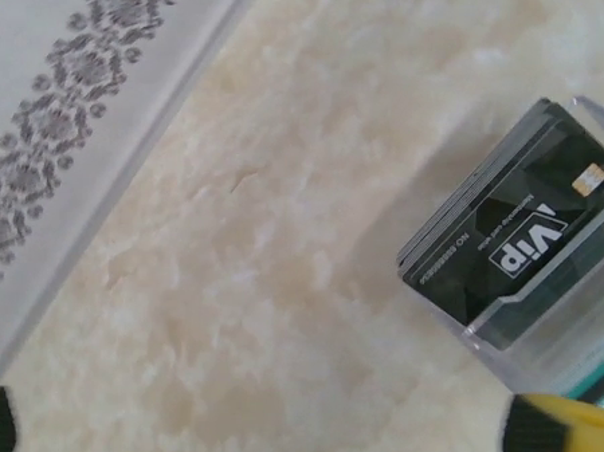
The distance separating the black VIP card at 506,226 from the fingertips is 156 mm.
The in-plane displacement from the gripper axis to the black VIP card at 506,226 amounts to 99 mm to the right and 20 mm down.
